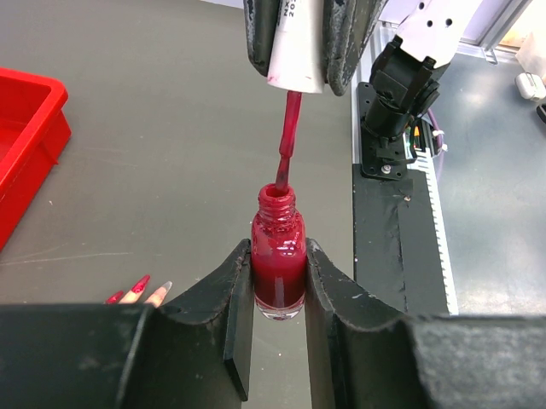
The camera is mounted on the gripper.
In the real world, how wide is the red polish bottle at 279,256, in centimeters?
The red polish bottle at 279,256: about 1.9 centimeters.

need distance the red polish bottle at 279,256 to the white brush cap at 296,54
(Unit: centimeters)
About 6.1 centimeters.

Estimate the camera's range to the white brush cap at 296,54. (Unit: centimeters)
Depth: 8.5 centimeters.

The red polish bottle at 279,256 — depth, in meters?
0.110 meters from the camera.

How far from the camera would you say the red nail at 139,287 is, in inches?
13.6 inches, roughly.

